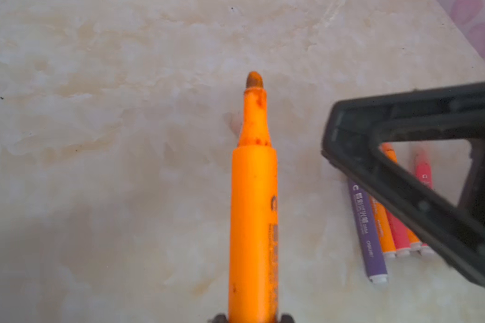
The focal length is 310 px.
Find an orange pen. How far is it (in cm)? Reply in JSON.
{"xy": [255, 171], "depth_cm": 9.4}
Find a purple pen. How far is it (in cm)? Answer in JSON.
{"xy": [373, 256], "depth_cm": 27.6}
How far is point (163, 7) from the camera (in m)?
0.335
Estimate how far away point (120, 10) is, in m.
0.312
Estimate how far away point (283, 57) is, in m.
0.368
